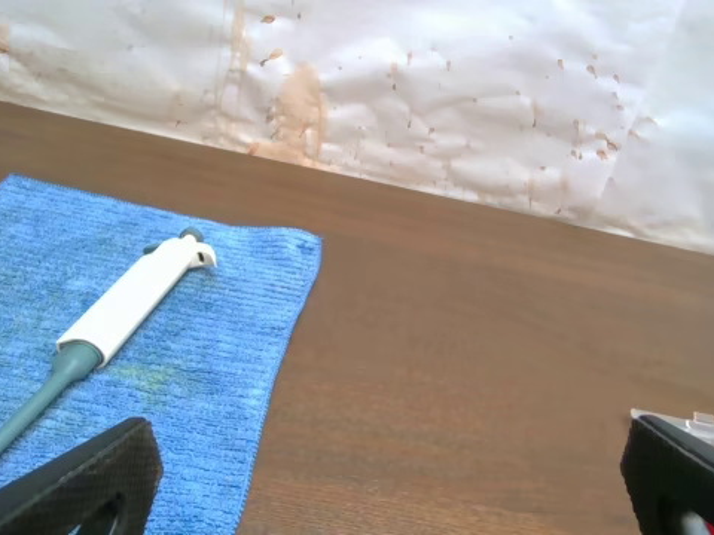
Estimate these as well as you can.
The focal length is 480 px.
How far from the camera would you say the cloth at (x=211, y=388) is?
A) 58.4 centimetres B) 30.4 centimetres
B) 30.4 centimetres
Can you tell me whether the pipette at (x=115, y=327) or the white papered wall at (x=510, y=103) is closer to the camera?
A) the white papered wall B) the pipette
B) the pipette
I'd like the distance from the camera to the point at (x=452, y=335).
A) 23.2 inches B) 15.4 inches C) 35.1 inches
B) 15.4 inches
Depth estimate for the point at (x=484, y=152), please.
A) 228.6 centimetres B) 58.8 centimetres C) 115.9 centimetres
B) 58.8 centimetres
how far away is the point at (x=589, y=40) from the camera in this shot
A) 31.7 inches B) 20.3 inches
B) 20.3 inches
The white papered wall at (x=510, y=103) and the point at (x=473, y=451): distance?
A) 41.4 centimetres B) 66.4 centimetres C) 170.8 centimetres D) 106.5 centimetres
A) 41.4 centimetres
